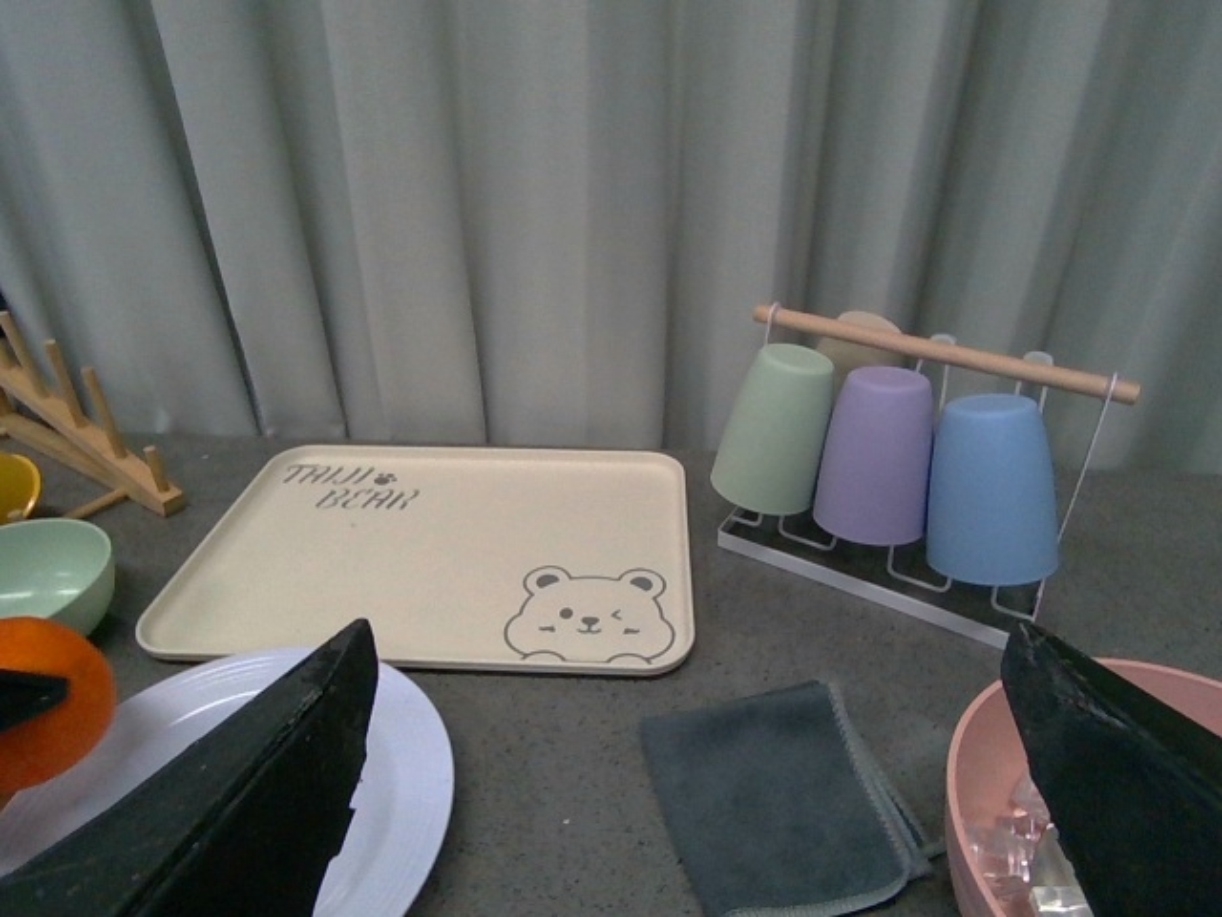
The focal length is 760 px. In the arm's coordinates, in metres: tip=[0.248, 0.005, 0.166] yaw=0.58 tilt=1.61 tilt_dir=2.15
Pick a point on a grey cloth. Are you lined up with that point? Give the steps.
Grey cloth: pixel (787, 822)
Where the gripper would land if lowered straight down: below the picture
Offset right in the picture ≈ 0.076 m
Offset up in the picture ≈ 0.176 m
Picture right, in the arm's axes = (cos(yaw), sin(yaw)) = (cos(0.58), sin(0.58)) = (0.836, 0.548)
Picture up, in the arm's axes = (-sin(yaw), cos(yaw)) = (-0.548, 0.836)
Move = offset right · picture right + offset up · picture up = 0.076 · (0.836, 0.548) + 0.176 · (-0.548, 0.836) = (-0.033, 0.189) m
New position = tip + move = (0.248, 0.005) + (-0.033, 0.189) = (0.215, 0.194) m
Length of the move = √((-0.033)² + 0.189²) = 0.192 m
Lined up (within 0.02 m)? 0.192 ≥ 0.02, so no
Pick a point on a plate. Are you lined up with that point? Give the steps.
Plate: pixel (405, 791)
Where the gripper would land if lowered straight down: below the picture
Offset right in the picture ≈ -0.117 m
Offset up in the picture ≈ 0.183 m
Picture right, in the arm's axes = (cos(yaw), sin(yaw)) = (cos(0.58), sin(0.58)) = (0.836, 0.548)
Picture up, in the arm's axes = (-sin(yaw), cos(yaw)) = (-0.548, 0.836)
Move = offset right · picture right + offset up · picture up = -0.117 · (0.836, 0.548) + 0.183 · (-0.548, 0.836) = (-0.198, 0.089) m
New position = tip + move = (0.248, 0.005) + (-0.198, 0.089) = (0.050, 0.094) m
Length of the move = √((-0.198)² + 0.089²) = 0.217 m
Lined up (within 0.02 m)? 0.217 ≥ 0.02, so no
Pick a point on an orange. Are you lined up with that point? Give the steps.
Orange: pixel (48, 744)
Where the gripper would land if lowered straight down: below the picture
Offset right in the picture ≈ -0.270 m
Offset up in the picture ≈ 0.168 m
Picture right, in the arm's axes = (cos(yaw), sin(yaw)) = (cos(0.58), sin(0.58)) = (0.836, 0.548)
Picture up, in the arm's axes = (-sin(yaw), cos(yaw)) = (-0.548, 0.836)
Move = offset right · picture right + offset up · picture up = -0.270 · (0.836, 0.548) + 0.168 · (-0.548, 0.836) = (-0.318, -0.008) m
New position = tip + move = (0.248, 0.005) + (-0.318, -0.008) = (-0.070, -0.003) m
Length of the move = √((-0.318)² + (-0.008)²) = 0.318 m
Lined up (within 0.02 m)? 0.318 ≥ 0.02, so no
